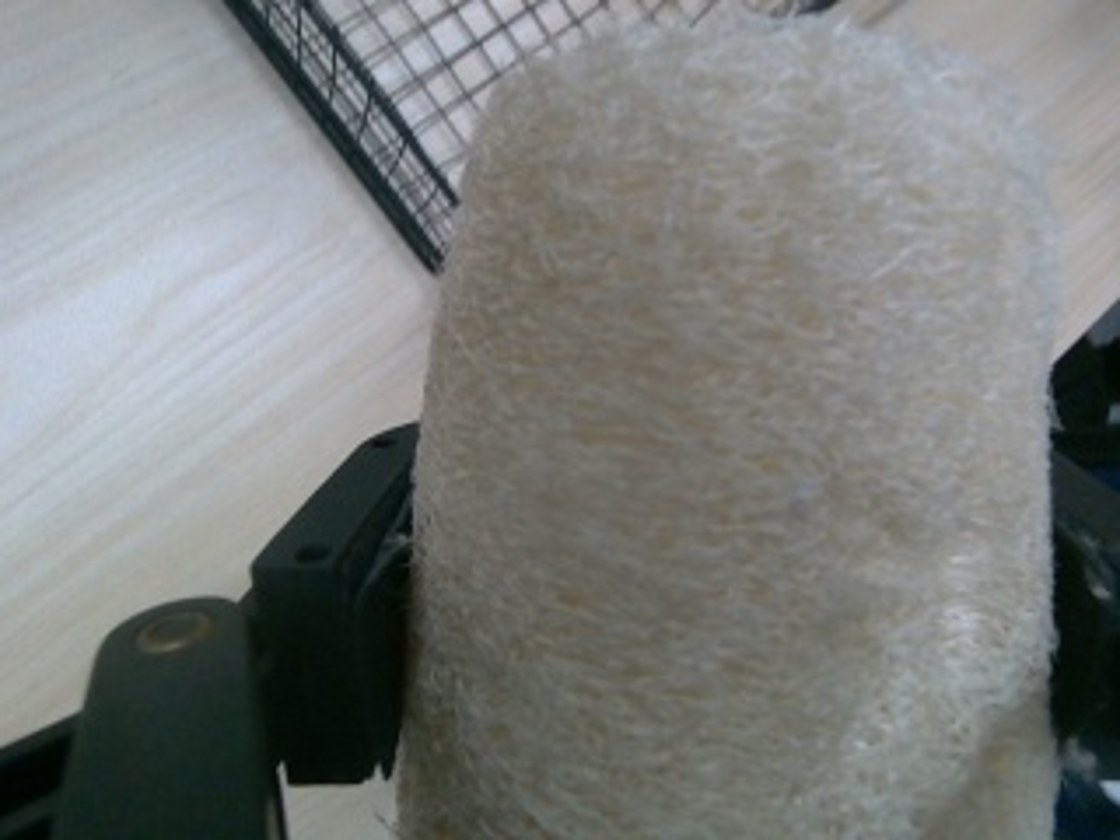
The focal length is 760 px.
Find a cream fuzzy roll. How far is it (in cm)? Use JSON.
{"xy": [733, 456], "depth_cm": 6.0}
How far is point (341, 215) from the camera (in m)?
0.248
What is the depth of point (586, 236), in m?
0.062
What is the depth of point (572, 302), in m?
0.062
